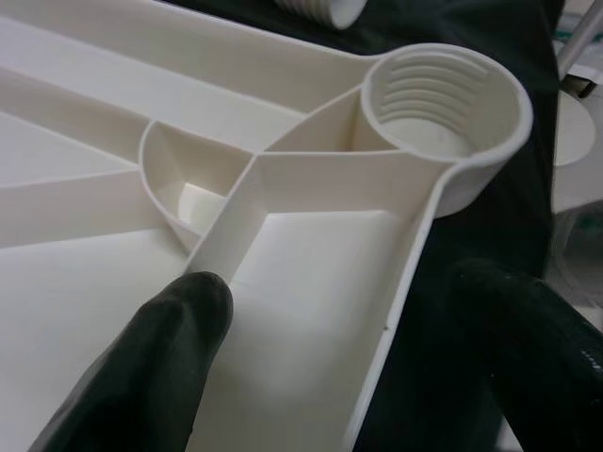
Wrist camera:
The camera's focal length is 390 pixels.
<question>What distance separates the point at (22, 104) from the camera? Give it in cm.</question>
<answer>16.3</answer>
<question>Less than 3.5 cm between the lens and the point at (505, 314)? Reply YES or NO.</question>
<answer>NO</answer>
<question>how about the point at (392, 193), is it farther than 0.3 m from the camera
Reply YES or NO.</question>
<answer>NO</answer>
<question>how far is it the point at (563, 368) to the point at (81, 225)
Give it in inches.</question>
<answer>5.8</answer>
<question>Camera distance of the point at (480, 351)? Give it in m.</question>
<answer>0.085</answer>
